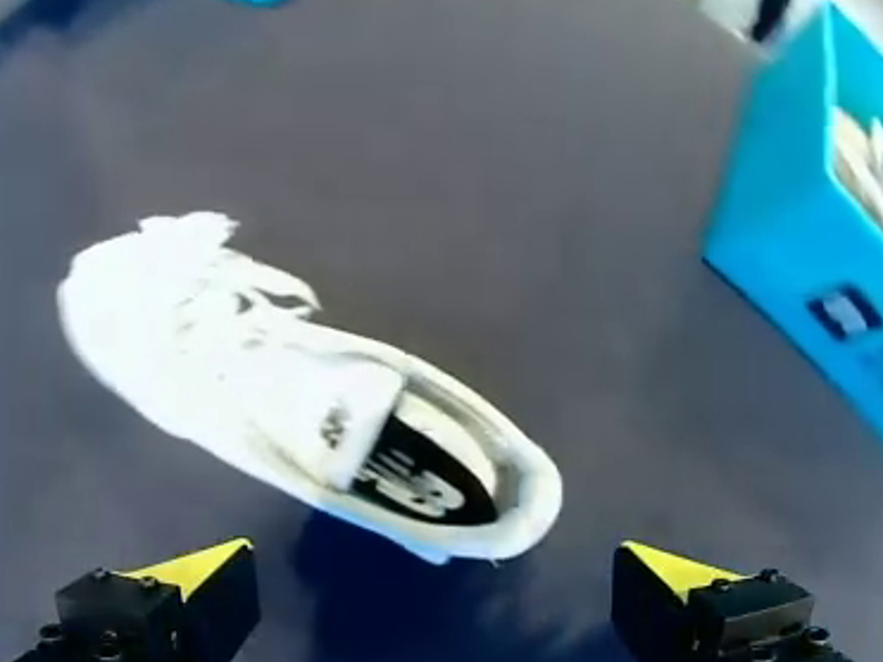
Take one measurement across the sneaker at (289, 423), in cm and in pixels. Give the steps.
Actual size ≈ 7.5 cm
Edge pixels: (253, 475), (354, 333)
Size in the image = sqrt((354 - 253)^2 + (475 - 333)^2) = 174 px
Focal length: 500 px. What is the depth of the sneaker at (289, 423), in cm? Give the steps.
Depth = focal length * actual size / size in the image = 500 * 7.5 / 174 = 21.6 cm
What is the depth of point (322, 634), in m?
0.267
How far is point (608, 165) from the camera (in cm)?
34.4
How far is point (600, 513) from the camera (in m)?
0.303
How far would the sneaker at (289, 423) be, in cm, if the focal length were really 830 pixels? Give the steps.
Depth = focal length * actual size / size in the image = 830 * 7.5 / 174 = 35.8 cm
